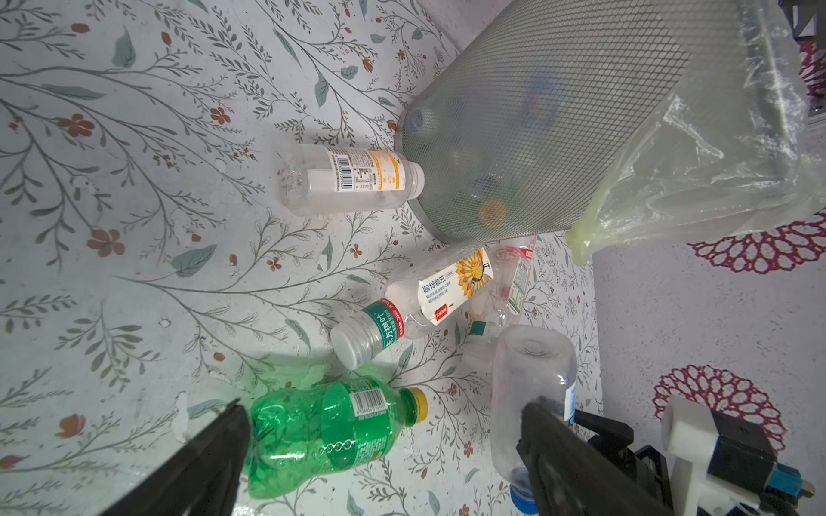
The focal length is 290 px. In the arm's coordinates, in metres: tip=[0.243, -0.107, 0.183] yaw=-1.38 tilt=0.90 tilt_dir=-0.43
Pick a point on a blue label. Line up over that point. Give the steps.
Blue label: pixel (570, 402)
Going straight down, the gripper lands at: (253, 366)
Gap right in the image ≈ 0.204 m
Gap up in the image ≈ -0.027 m
Image right, in the arm's axes = (cos(yaw), sin(yaw)) = (cos(-1.38), sin(-1.38)) = (0.190, -0.982)
Image up, in the arm's axes = (-sin(yaw), cos(yaw)) = (0.982, 0.190)
Move = gap right × image right + gap up × image up = 0.204 × (0.190, -0.982) + (-0.027) × (0.982, 0.190) = (0.012, -0.205) m
Goal = tip + move = (0.243, -0.107) + (0.012, -0.205) = (0.255, -0.312) m
Length of the move = √(0.012² + (-0.205)²) = 0.205 m
Lined up to begin with (within 0.02 m)? 0.205 ≥ 0.02, so no
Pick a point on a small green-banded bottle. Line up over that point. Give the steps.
Small green-banded bottle: pixel (371, 333)
Going straight down, the gripper lands at: (253, 366)
Gap right in the image ≈ 0.082 m
Gap up in the image ≈ 0.024 m
Image right, in the arm's axes = (cos(yaw), sin(yaw)) = (cos(-1.38), sin(-1.38)) = (0.190, -0.982)
Image up, in the arm's axes = (-sin(yaw), cos(yaw)) = (0.982, 0.190)
Move = gap right × image right + gap up × image up = 0.082 × (0.190, -0.982) + 0.024 × (0.982, 0.190) = (0.039, -0.076) m
Goal = tip + move = (0.243, -0.107) + (0.039, -0.076) = (0.282, -0.183) m
Length of the move = √(0.039² + (-0.076)²) = 0.085 m
Lined up to begin with (within 0.02 m)? 0.085 ≥ 0.02, so no
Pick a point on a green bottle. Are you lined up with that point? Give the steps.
Green bottle: pixel (321, 433)
Going straight down, the gripper lands at: (253, 366)
Gap right in the image ≈ 0.036 m
Gap up in the image ≈ -0.041 m
Image right, in the arm's axes = (cos(yaw), sin(yaw)) = (cos(-1.38), sin(-1.38)) = (0.190, -0.982)
Image up, in the arm's axes = (-sin(yaw), cos(yaw)) = (0.982, 0.190)
Move = gap right × image right + gap up × image up = 0.036 × (0.190, -0.982) + (-0.041) × (0.982, 0.190) = (-0.033, -0.043) m
Goal = tip + move = (0.243, -0.107) + (-0.033, -0.043) = (0.210, -0.150) m
Length of the move = √((-0.033)² + (-0.043)²) = 0.054 m
Lined up (within 0.02 m)? 0.054 ≥ 0.02, so no
